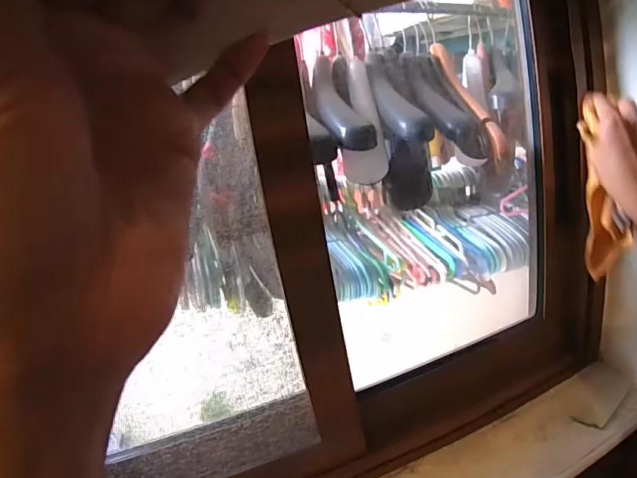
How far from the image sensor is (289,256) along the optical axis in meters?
0.358

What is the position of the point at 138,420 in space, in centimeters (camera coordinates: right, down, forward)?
(-15.4, 14.6, 34.6)

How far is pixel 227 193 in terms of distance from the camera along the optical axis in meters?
0.344

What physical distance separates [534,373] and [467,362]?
103 millimetres

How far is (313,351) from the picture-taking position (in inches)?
15.02

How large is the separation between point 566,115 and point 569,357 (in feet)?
0.996

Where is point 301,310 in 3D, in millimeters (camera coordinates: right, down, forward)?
(-14, 58, 372)

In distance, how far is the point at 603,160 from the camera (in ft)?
1.178

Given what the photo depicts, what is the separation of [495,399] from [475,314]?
0.477 metres

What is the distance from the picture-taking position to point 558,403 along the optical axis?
1.574 feet

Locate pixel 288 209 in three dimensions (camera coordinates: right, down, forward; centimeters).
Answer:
(-2.3, -2.2, 35.2)

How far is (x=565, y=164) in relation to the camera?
461 millimetres

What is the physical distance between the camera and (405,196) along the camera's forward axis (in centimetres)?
45.1

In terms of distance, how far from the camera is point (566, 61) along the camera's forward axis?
41.3 cm

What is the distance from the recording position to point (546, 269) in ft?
1.602

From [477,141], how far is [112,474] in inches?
19.49
